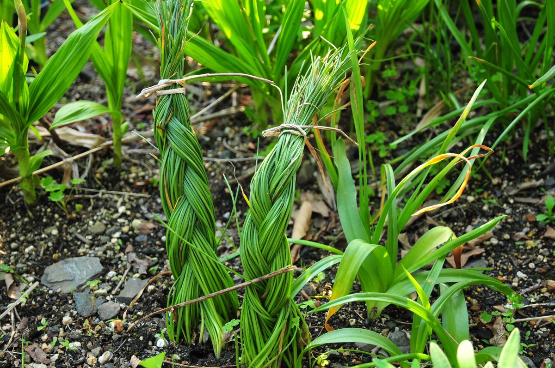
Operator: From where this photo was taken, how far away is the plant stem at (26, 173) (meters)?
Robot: 0.844
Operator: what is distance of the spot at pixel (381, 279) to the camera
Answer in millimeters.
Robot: 720
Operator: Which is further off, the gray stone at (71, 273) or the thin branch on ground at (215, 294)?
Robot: gray stone
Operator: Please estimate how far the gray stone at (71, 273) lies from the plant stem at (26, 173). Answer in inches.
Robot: 4.8
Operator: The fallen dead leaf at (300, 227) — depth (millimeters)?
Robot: 861
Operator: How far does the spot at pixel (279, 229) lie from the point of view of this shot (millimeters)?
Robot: 635
